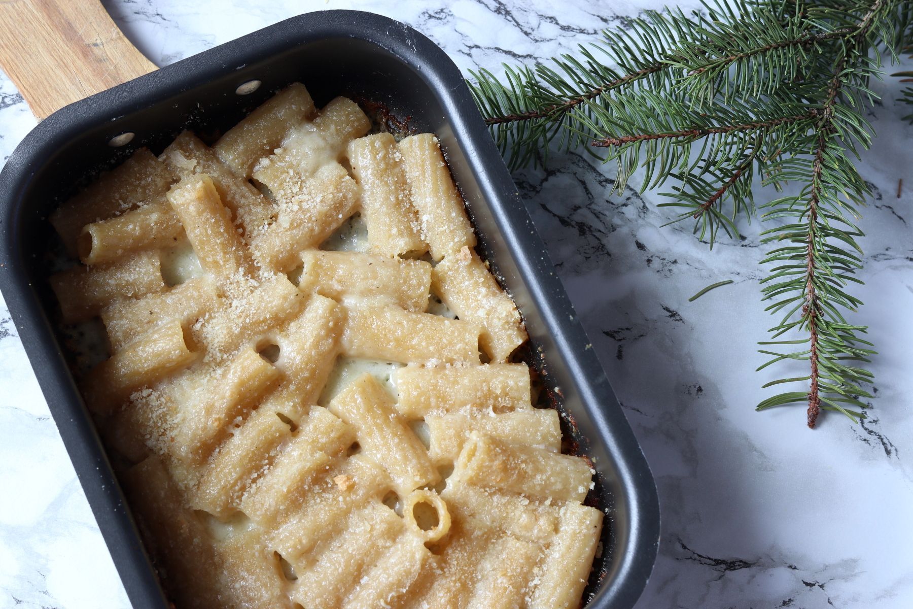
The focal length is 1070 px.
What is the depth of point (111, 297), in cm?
39.0
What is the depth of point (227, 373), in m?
0.384
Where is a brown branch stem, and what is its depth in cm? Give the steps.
Location: (702, 130)
Edges: (591, 144), (817, 115)
Size in pixels = √((817 - 591)² + (144 - 115)²) = 228 px
Actual size ≈ 8.4 cm
Distance = focal length × actual size / size in pixels = 1070 × 8.4 / 228 = 39.4 cm
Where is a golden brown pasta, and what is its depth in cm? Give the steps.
Location: (523, 469)
Edges: (459, 457), (591, 482)
Size in pixels = √((591 - 459)² + (482 - 457)²) = 134 px
Actual size ≈ 4.7 cm
Distance = focal length × actual size / size in pixels = 1070 × 4.7 / 134 = 37.5 cm
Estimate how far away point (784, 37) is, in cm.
39.6
